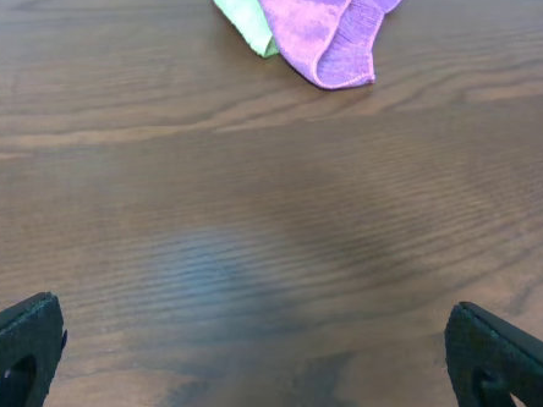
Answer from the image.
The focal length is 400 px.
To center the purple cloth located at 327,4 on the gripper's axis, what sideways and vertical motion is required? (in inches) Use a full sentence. It's 2.7 inches right and 2.8 inches up in the gripper's frame.
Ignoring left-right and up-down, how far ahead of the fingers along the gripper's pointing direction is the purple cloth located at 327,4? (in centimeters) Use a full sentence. Along the tool axis, the purple cloth located at 327,4 sits beyond the tool tip by 34.2 centimeters.
